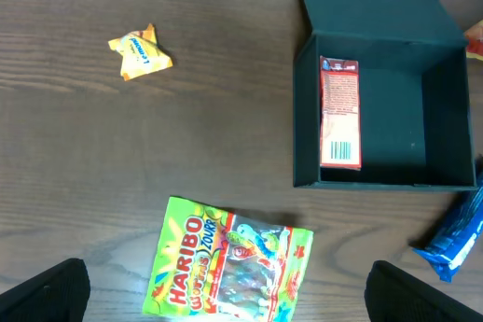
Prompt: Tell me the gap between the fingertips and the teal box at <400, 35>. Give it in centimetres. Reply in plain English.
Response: The teal box at <400, 35> lies roughly 40.3cm from the fingertips.

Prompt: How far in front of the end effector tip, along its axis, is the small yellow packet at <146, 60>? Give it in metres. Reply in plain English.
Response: Projected onto the approach axis, the distance from the fingertips to the small yellow packet at <146, 60> comes to 0.330m.

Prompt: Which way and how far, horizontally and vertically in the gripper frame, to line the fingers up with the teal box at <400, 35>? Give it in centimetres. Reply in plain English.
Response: To line the gripper up with the teal box at <400, 35> in its own frame, it should move 21.6cm right and 5.6cm up.

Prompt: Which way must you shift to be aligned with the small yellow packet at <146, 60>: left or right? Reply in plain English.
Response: To reach the small yellow packet at <146, 60>, the hand has to go left.

